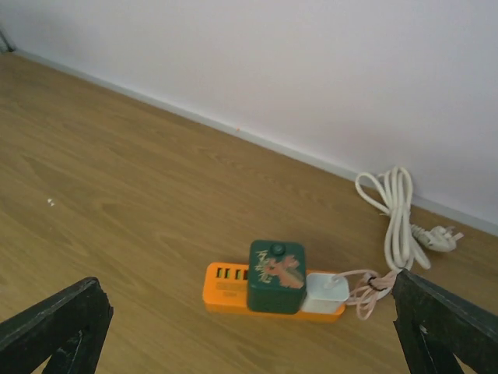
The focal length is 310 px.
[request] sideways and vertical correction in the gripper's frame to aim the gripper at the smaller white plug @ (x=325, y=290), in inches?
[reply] 2.9 in right / 6.0 in down
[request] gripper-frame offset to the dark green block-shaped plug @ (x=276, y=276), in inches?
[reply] 1.0 in right / 5.2 in down / 5.9 in forward
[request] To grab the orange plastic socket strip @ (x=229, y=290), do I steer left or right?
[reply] Left
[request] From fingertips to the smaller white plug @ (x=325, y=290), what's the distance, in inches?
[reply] About 9.1 in
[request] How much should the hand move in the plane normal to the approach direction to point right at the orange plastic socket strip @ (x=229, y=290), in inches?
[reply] 0.9 in left / 7.2 in down
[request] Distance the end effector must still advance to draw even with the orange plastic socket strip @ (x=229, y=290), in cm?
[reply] About 18.5 cm
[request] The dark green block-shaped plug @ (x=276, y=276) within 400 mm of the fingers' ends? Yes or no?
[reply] Yes
